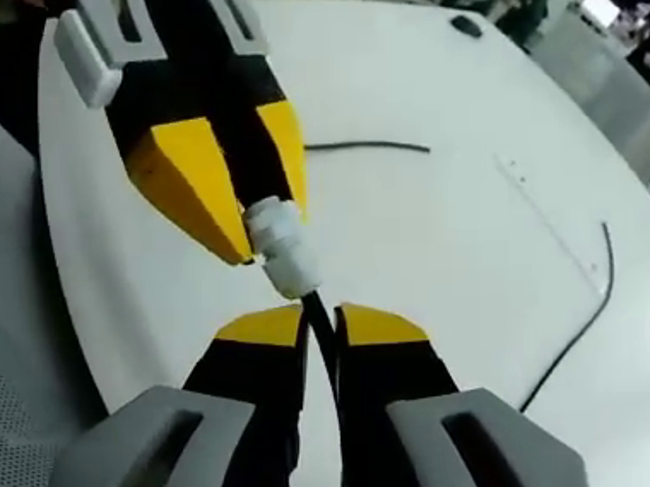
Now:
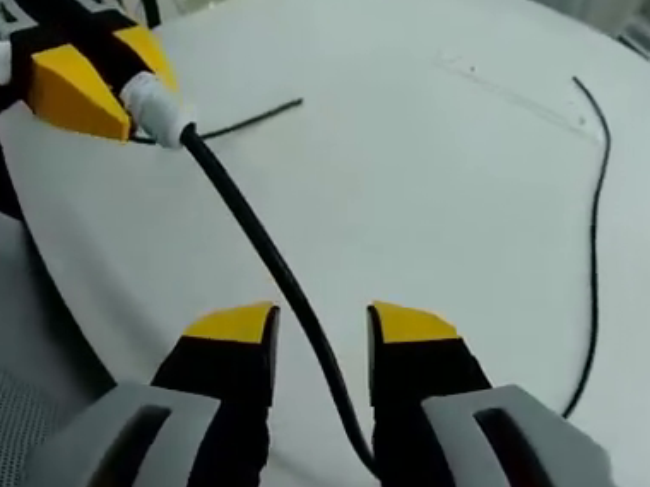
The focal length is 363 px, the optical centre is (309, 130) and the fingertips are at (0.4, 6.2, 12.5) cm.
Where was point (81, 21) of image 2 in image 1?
[221, 68]
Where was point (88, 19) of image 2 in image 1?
[229, 65]
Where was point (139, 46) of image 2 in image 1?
[282, 141]
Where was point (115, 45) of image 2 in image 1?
[257, 133]
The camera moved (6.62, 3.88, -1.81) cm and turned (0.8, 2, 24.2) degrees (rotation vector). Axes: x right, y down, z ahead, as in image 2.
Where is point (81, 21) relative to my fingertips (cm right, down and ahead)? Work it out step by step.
Match in image 1: (221, 68)
Lens distortion: too large to triangulate
Depth ≈ 13.8 cm
Right of the camera ≈ -10.5 cm
Down from the camera ≈ -5.0 cm
Offset = (right, down, depth) − fingertips = (-10.5, -5.0, 13.8) − (0.4, 6.2, 12.5) = (-10.9, -11.2, 1.3) cm
Between the fingers? no
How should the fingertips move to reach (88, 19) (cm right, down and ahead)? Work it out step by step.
Match in image 1: (229, 65)
Lens distortion: too large to triangulate
Depth ≈ 13.7 cm
Right of the camera ≈ -10.0 cm
Down from the camera ≈ -5.0 cm
Offset = (right, down, depth) − fingertips = (-10.0, -5.0, 13.7) − (0.4, 6.2, 12.5) = (-10.4, -11.2, 1.2) cm
Between the fingers? no
